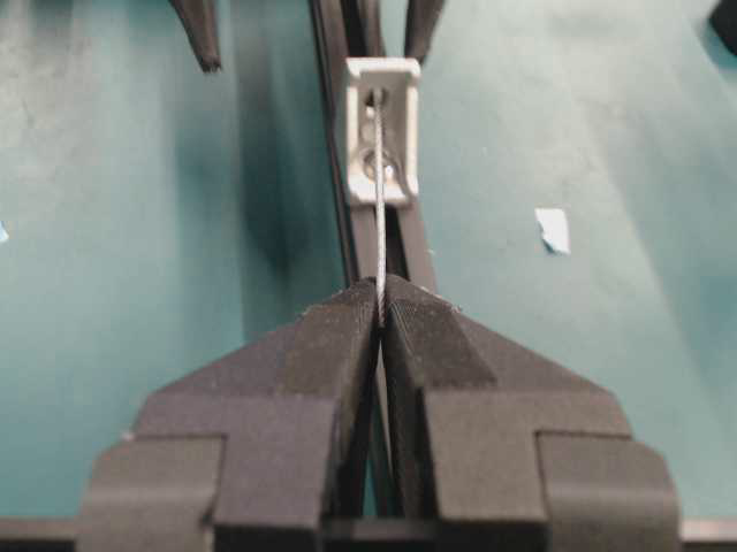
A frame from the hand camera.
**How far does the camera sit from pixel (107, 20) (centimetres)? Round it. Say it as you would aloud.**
Twenty-seven centimetres.

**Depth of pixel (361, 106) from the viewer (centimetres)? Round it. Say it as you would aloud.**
Twenty centimetres.

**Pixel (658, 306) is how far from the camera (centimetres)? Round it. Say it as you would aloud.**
Twenty-four centimetres.

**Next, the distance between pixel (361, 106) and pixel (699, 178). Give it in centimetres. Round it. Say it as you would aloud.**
Fifteen centimetres.

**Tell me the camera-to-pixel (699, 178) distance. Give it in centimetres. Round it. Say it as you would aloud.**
Twenty-eight centimetres.

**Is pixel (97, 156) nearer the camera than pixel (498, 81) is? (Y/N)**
Y.

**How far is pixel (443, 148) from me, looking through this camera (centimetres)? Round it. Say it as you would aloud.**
Twenty-six centimetres.

